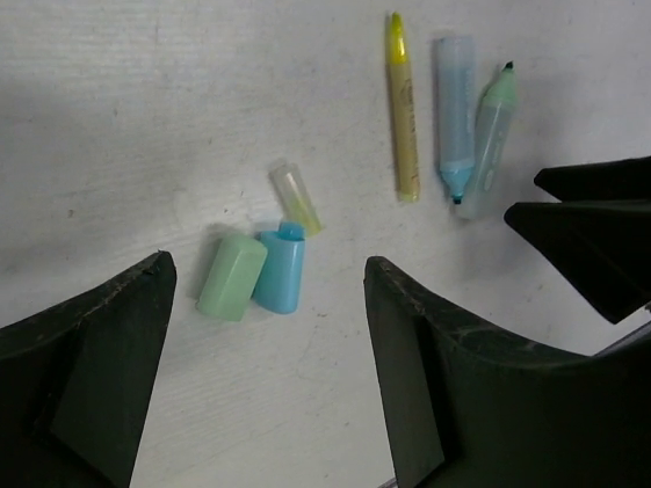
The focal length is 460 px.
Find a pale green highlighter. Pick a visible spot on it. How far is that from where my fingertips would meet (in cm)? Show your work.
Where the fingertips would meet: at (267, 265), depth ≈ 14.9 cm
Pale green highlighter: at (241, 255), depth ≈ 21.3 cm
Forward = object depth − fingertip depth = 21.3 − 14.9 = 6.4 cm
Right of the fingertips ≈ -1.4 cm
Down from the fingertips ≈ 0.3 cm
Distance = √(forward² + right² + down²) = √(6.4² + (-1.4)² + 0.3²) = 6.6 cm
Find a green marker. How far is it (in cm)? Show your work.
Position in the image: (499, 100)
Edge pixels: (468, 218), (510, 62)
Apparent size = √((510 − 468)² + (218 − 62)²) = 162 px
Real size ≈ 10.3 cm
Distance from the camera = focal length × real size ÷ apparent size = 460 × 10.3 ÷ 162 = 29.2 cm
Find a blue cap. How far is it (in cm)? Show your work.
Position in the image: (277, 285)
Edge pixels: (275, 310), (284, 223)
Apparent size = √((284 − 275)² + (310 − 223)²) = 87 px
Real size ≈ 4.5 cm
Distance from the camera = focal length × real size ÷ apparent size = 460 × 4.5 ÷ 87 = 23.8 cm
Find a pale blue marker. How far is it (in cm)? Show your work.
Position in the image: (456, 52)
Edge pixels: (455, 36), (455, 203)
Apparent size = 203 − 36 = 167 px
Real size ≈ 10.1 cm
Distance from the camera = focal length × real size ÷ apparent size = 460 × 10.1 ÷ 167 = 27.8 cm
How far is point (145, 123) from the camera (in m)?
0.196
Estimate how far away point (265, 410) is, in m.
0.264
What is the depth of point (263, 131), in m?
0.224
